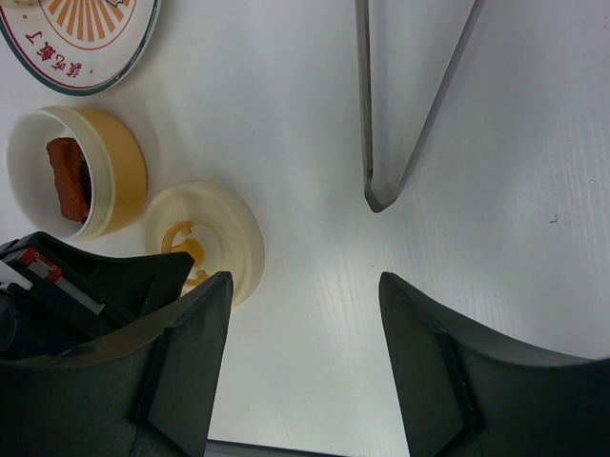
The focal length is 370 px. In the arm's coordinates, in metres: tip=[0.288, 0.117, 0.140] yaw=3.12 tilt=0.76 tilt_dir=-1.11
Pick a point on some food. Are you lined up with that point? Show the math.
Food: at (72, 180)
Going straight down, the gripper lands at: (379, 223)
Error right in the picture ≈ -0.252 m
Error up in the picture ≈ 0.030 m
Picture right, in the arm's axes = (cos(yaw), sin(yaw)) = (cos(3.12), sin(3.12)) = (-1.000, 0.022)
Picture up, in the arm's axes = (-sin(yaw), cos(yaw)) = (-0.022, -1.000)
Move = error right × picture right + error up × picture up = -0.252 × (-1.000, 0.022) + 0.030 × (-0.022, -1.000) = (0.251, -0.036) m
Target = tip + move = (0.288, 0.117) + (0.251, -0.036) = (0.539, 0.081) m
Distance to move = √(0.251² + (-0.036)²) = 0.254 m
Lined up (within 0.02 m)? 0.254 ≥ 0.02, so no
